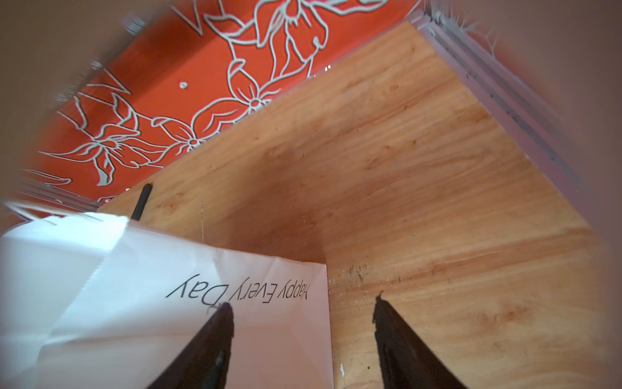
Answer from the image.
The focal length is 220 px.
do i go right to grab the bag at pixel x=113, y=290? no
How far must you still advance to be level with the bag, in mm? 17 mm
